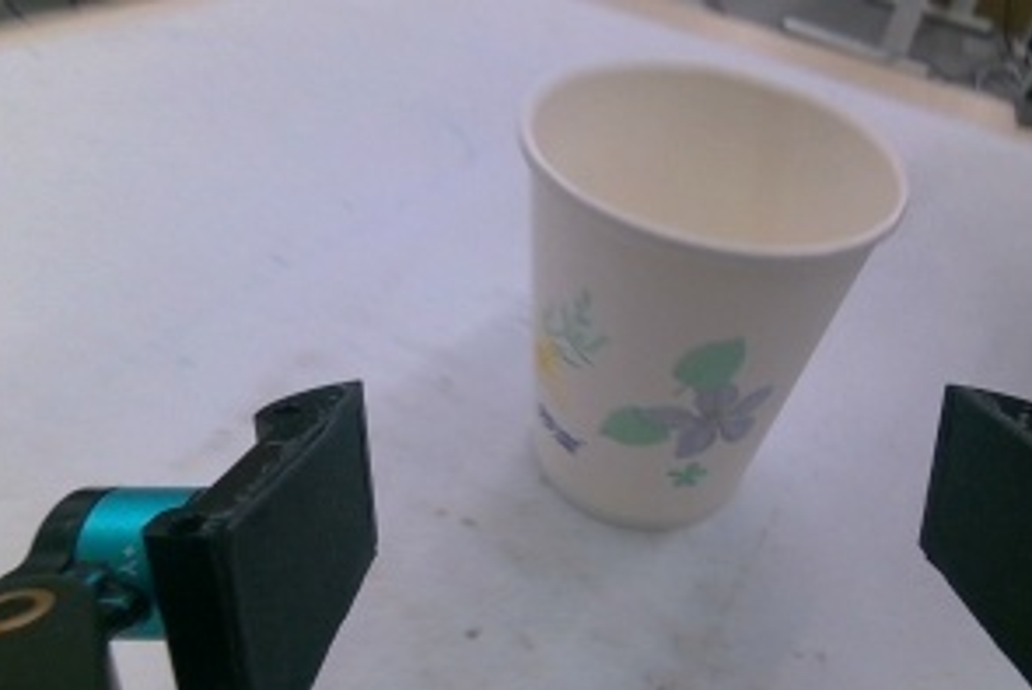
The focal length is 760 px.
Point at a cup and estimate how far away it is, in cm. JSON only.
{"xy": [718, 194], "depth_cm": 16.6}
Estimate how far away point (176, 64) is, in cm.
32.2
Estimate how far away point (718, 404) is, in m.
0.141
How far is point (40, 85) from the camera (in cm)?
29.3
